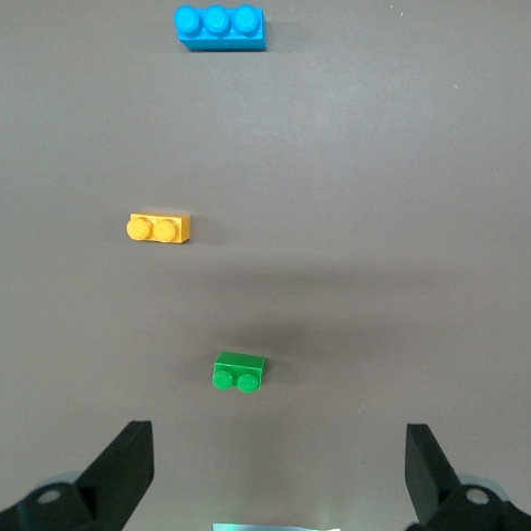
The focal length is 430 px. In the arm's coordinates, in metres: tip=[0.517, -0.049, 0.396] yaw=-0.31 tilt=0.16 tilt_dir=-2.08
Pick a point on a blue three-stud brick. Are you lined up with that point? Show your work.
Blue three-stud brick: at (220, 27)
Spot straight below the gripper: (310, 242)
Offset right in the picture ≈ -0.090 m
Offset up in the picture ≈ 0.241 m
Picture right, in the arm's axes = (cos(yaw), sin(yaw)) = (cos(-0.31), sin(-0.31)) = (0.952, -0.305)
Picture up, in the arm's axes = (-sin(yaw), cos(yaw)) = (0.305, 0.952)
Move = offset right · picture right + offset up · picture up = -0.090 · (0.952, -0.305) + 0.241 · (0.305, 0.952) = (-0.012, 0.257) m
Target = tip + move = (0.517, -0.049) + (-0.012, 0.257) = (0.505, 0.208) m
Length of the move = √((-0.012)² + 0.257²) = 0.257 m
Lined up (within 0.02 m)? 0.257 ≥ 0.02, so no
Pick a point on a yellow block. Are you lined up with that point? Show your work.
Yellow block: at (159, 229)
Spot straight below the gripper: (310, 242)
Offset right in the picture ≈ -0.177 m
Offset up in the picture ≈ 0.026 m
Picture right, in the arm's axes = (cos(yaw), sin(yaw)) = (cos(-0.31), sin(-0.31)) = (0.952, -0.305)
Picture up, in the arm's axes = (-sin(yaw), cos(yaw)) = (0.305, 0.952)
Move = offset right · picture right + offset up · picture up = -0.177 · (0.952, -0.305) + 0.026 · (0.305, 0.952) = (-0.161, 0.079) m
Target = tip + move = (0.517, -0.049) + (-0.161, 0.079) = (0.356, 0.030) m
Length of the move = √((-0.161)² + 0.079²) = 0.179 m
Lined up (within 0.02 m)? 0.179 ≥ 0.02, so no
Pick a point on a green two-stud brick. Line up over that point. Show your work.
Green two-stud brick: at (239, 372)
Spot straight below the gripper: (310, 242)
Offset right in the picture ≈ -0.091 m
Offset up in the picture ≈ -0.157 m
Picture right, in the arm's axes = (cos(yaw), sin(yaw)) = (cos(-0.31), sin(-0.31)) = (0.952, -0.305)
Picture up, in the arm's axes = (-sin(yaw), cos(yaw)) = (0.305, 0.952)
Move = offset right · picture right + offset up · picture up = -0.091 · (0.952, -0.305) + (-0.157) · (0.305, 0.952) = (-0.135, -0.122) m
Target = tip + move = (0.517, -0.049) + (-0.135, -0.122) = (0.382, -0.171) m
Length of the move = √((-0.135)² + (-0.122)²) = 0.182 m
Lined up before moving (within 0.02 m)? 0.182 ≥ 0.02, so no
